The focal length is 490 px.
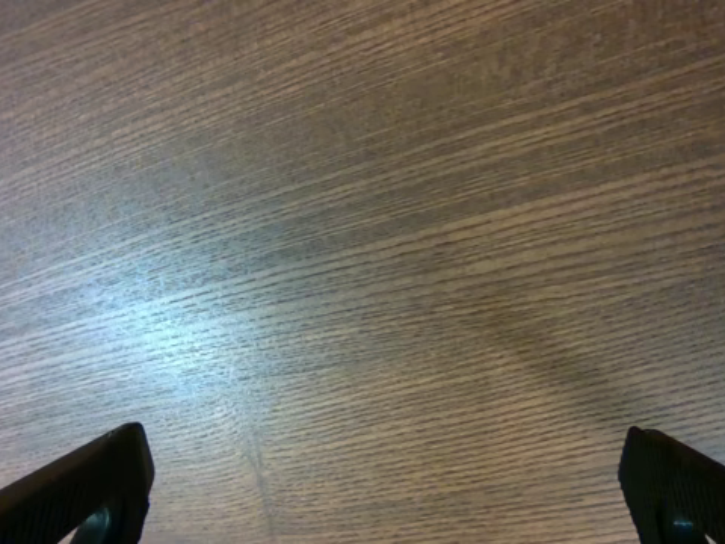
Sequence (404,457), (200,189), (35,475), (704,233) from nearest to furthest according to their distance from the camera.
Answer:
(35,475) < (704,233) < (404,457) < (200,189)

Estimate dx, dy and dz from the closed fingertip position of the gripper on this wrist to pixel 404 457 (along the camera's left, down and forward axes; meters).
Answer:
(-0.008, 0.031, 0.077)

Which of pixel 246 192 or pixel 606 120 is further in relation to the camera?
pixel 246 192

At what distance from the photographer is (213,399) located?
0.195 m

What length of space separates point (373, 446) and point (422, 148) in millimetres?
106

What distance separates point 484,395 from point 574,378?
0.030 meters

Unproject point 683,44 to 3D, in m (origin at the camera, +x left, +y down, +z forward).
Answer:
(-0.097, -0.069, 0.140)

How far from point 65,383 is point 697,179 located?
0.252 metres

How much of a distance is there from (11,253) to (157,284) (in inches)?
3.03

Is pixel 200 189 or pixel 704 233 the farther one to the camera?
pixel 200 189

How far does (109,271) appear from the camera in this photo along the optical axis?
0.208 m

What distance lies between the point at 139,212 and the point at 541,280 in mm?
157

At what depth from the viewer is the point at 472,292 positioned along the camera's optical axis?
162mm

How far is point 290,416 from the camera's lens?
18.5 centimetres

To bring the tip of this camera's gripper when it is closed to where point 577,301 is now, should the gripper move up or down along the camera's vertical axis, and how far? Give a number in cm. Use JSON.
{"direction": "up", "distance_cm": 2.5}

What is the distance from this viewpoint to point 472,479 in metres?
0.165

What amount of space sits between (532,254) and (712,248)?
5.3cm

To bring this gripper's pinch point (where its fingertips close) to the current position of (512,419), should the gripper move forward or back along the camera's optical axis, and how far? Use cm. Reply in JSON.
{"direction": "forward", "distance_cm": 6.5}

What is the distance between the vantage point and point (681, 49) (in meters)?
0.140

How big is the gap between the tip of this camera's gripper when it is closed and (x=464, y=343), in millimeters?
75

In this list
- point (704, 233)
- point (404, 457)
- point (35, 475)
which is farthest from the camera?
point (404, 457)

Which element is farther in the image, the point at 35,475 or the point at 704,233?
the point at 704,233

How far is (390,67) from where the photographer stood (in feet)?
0.552

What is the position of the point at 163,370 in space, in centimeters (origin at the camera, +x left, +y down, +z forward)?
(7.9, 4.0, 20.1)

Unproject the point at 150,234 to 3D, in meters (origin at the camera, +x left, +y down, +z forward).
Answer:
(0.084, -0.015, 0.201)

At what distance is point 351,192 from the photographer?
174 mm

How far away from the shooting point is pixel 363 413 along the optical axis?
176 millimetres
